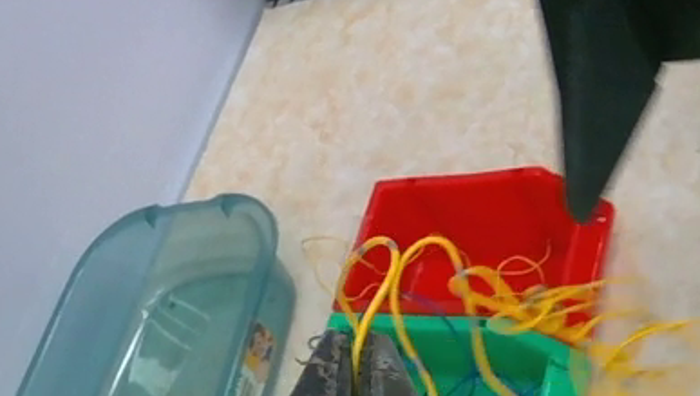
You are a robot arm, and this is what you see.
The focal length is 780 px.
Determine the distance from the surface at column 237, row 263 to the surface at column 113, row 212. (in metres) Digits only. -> 0.186
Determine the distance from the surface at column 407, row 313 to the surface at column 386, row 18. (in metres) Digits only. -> 0.457
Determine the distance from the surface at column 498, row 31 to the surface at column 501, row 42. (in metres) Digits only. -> 0.019
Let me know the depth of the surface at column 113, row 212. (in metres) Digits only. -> 0.853
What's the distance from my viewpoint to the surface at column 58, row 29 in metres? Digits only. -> 0.819
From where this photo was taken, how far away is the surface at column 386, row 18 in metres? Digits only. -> 0.901
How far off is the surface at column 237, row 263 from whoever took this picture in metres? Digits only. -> 0.752
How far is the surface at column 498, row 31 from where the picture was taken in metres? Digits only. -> 0.790
